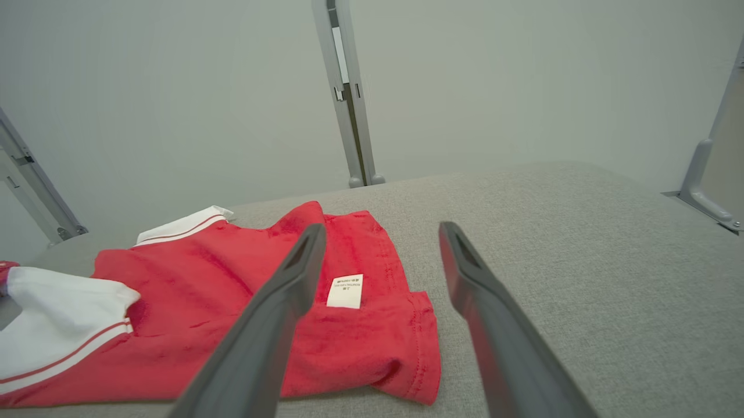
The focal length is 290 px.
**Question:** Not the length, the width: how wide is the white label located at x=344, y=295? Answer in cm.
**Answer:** About 2.5cm

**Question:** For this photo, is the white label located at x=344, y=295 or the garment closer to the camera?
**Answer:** The white label

